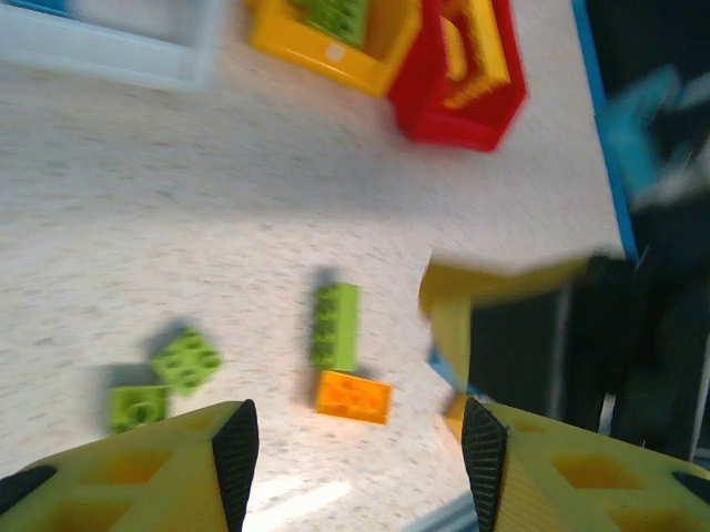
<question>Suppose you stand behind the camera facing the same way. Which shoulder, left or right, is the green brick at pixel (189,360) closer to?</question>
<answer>left</answer>
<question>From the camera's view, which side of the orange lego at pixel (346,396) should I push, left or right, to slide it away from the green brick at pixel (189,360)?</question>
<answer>left</answer>
